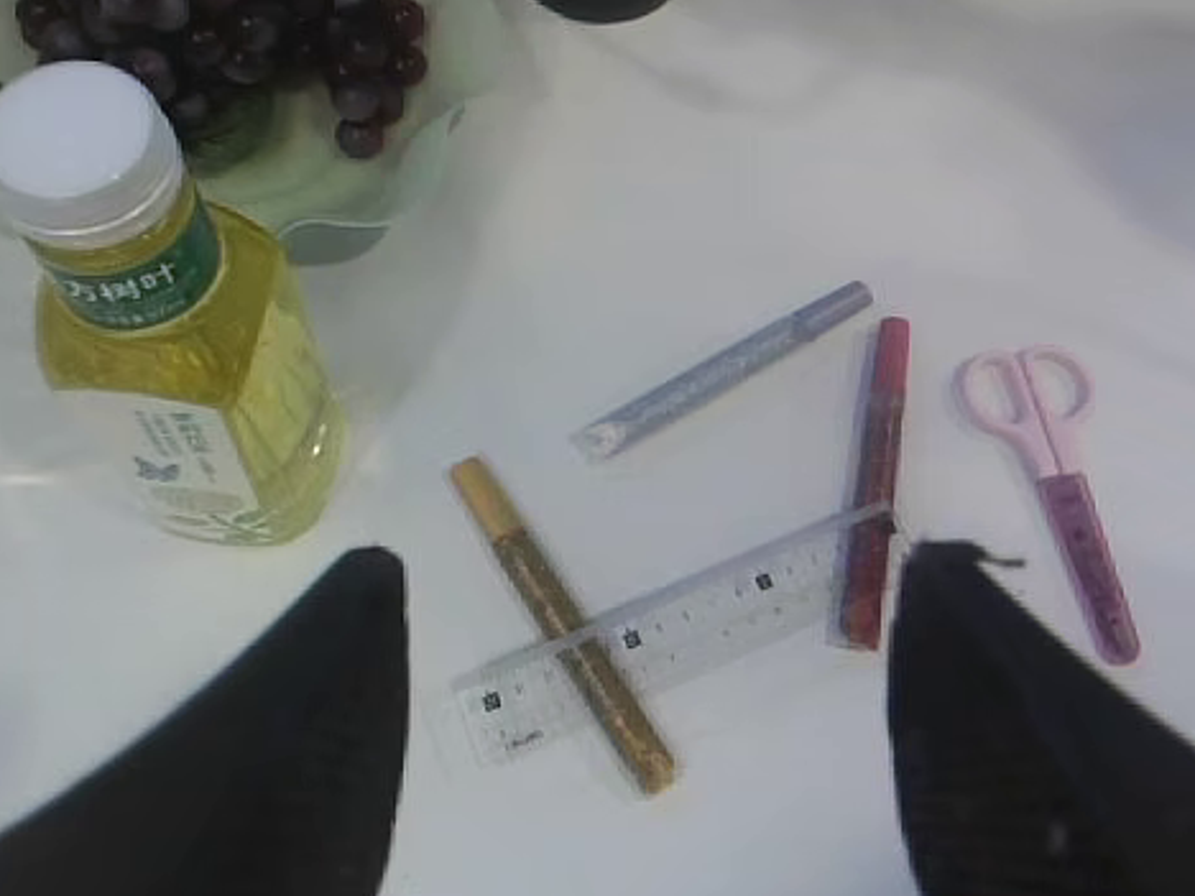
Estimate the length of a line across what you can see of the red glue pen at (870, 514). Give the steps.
Physical span ~ 12.8 cm
Edge pixels: (854, 646), (896, 316)
Span in pixels = sqrt((896 - 854)**2 + (646 - 316)**2) = 333 px
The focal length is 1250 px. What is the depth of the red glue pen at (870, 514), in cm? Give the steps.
Distance from the camera = focal length * physical span / span in pixels = 1250 * 12.8 / 333 = 48.0 cm
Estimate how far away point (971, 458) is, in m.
0.47
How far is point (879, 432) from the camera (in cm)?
46.8
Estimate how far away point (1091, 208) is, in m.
0.53
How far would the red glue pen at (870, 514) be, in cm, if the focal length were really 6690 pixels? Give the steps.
Distance from the camera = focal length * physical span / span in pixels = 6690 * 12.8 / 333 = 257.2 cm
